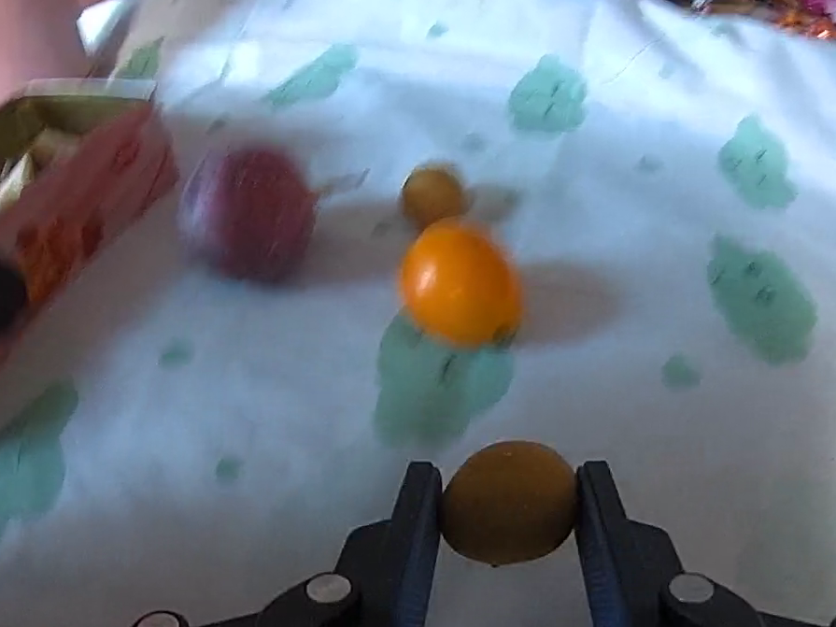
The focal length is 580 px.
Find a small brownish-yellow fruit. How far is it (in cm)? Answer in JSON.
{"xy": [508, 500], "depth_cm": 10.5}
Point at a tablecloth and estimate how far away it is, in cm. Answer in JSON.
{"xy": [777, 436], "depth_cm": 16.0}
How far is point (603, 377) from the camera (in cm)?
17.3
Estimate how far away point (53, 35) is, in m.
0.278
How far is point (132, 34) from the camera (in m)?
0.351
